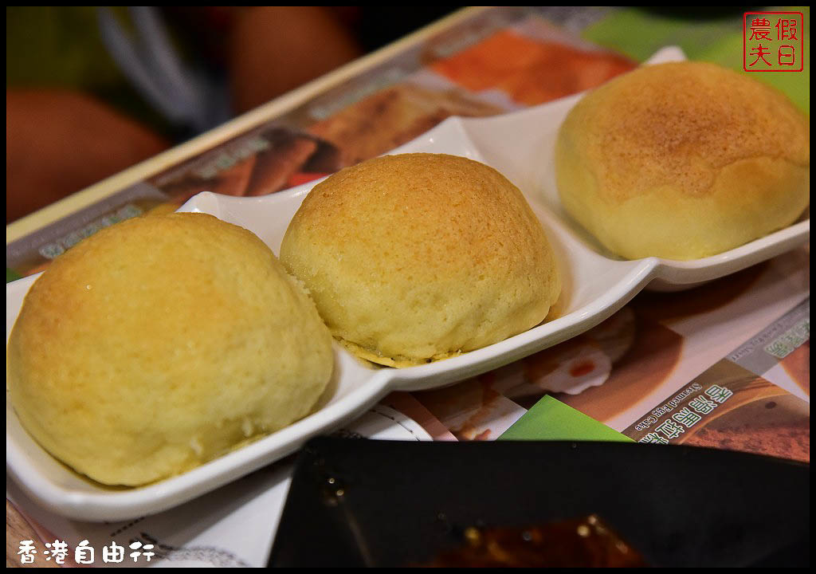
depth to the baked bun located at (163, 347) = 0.240 metres
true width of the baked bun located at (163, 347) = 0.070 metres
